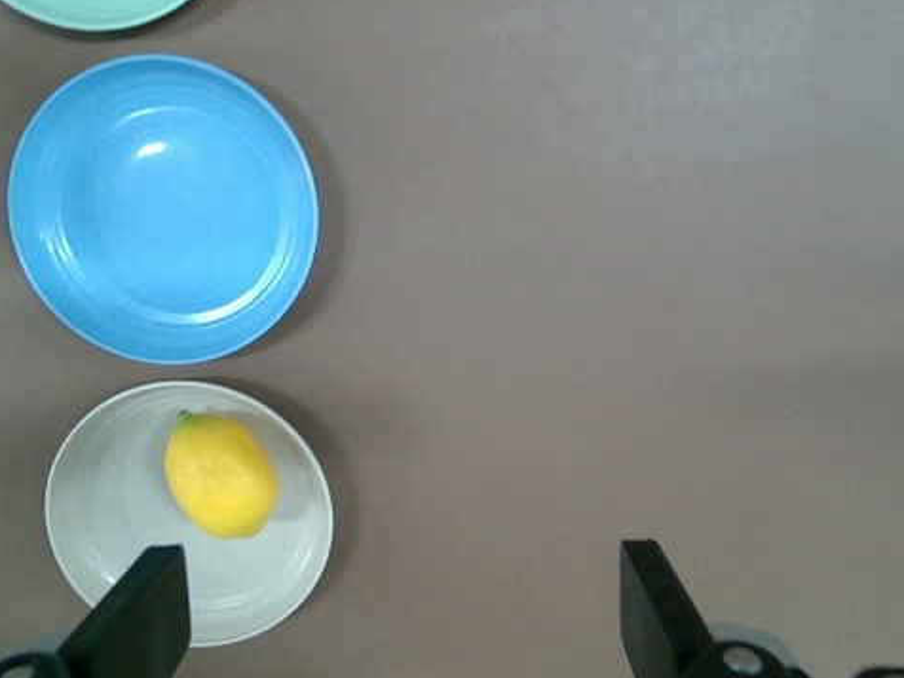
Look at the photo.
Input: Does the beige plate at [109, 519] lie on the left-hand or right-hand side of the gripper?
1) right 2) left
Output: 2
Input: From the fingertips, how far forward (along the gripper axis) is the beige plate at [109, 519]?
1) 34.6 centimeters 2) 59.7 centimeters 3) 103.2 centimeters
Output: 1
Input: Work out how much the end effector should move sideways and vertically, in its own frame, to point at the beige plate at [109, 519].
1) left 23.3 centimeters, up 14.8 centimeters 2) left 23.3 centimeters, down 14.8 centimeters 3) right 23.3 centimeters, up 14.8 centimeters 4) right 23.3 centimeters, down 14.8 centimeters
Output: 2
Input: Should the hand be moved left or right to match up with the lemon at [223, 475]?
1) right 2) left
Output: 2
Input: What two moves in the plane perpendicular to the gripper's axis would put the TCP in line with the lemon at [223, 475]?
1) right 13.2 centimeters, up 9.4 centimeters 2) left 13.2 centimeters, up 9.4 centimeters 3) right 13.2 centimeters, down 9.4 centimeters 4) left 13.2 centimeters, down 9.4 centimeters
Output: 4
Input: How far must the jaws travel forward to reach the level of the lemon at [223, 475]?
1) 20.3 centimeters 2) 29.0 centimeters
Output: 2
